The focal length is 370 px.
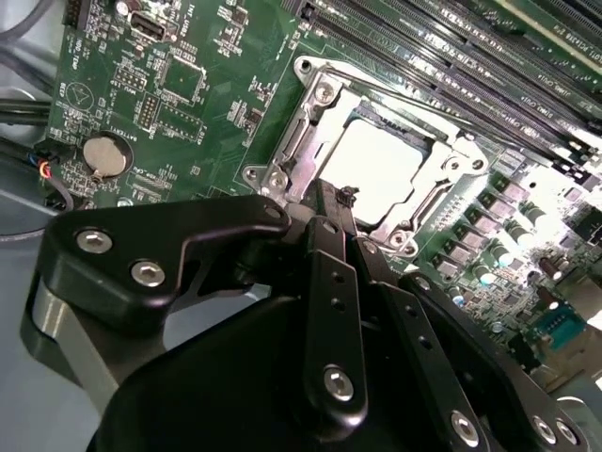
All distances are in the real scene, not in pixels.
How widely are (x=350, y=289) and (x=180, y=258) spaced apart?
0.041m

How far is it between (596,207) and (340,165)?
5.35 inches

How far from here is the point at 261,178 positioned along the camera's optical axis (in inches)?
7.24

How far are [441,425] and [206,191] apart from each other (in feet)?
0.505

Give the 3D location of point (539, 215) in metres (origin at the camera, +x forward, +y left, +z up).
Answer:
(0.184, -0.120, 0.004)

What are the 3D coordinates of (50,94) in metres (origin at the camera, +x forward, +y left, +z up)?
(0.178, 0.121, 0.063)

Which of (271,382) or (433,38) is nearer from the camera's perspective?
(271,382)

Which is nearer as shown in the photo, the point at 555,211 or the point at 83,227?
the point at 83,227

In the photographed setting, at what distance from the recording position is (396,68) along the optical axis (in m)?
0.155

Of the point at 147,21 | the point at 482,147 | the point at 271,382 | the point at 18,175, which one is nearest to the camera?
the point at 271,382

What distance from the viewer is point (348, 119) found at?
0.164 m

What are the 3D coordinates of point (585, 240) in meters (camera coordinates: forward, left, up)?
(0.187, -0.145, -0.008)

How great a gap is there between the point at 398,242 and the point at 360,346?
12.9 cm

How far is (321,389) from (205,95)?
0.142 m

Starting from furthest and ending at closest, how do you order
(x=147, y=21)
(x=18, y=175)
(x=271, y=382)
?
1. (x=18, y=175)
2. (x=147, y=21)
3. (x=271, y=382)

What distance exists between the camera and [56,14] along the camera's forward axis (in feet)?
0.536

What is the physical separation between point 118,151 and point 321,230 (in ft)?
0.374

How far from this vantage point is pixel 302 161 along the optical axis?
0.565ft

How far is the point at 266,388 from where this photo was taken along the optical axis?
0.065m

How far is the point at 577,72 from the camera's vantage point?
0.504 feet

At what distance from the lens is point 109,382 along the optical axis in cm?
6.1

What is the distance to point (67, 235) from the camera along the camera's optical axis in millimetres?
69

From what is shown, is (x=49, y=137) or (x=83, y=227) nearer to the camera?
(x=83, y=227)
